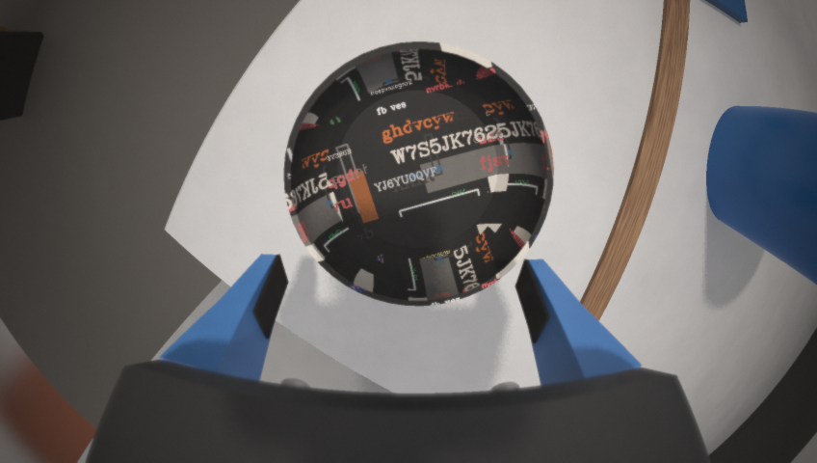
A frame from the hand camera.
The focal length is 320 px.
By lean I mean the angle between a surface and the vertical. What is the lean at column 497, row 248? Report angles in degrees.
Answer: Around 20°.
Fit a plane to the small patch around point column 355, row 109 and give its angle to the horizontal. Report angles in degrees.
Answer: Around 43°.
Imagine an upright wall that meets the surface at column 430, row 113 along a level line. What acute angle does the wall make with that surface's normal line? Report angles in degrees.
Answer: Around 0°.
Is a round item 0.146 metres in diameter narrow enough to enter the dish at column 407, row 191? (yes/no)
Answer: No.
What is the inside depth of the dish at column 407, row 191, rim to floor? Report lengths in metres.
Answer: Around 0.026 metres.
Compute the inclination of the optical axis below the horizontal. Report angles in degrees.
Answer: Around 69°.
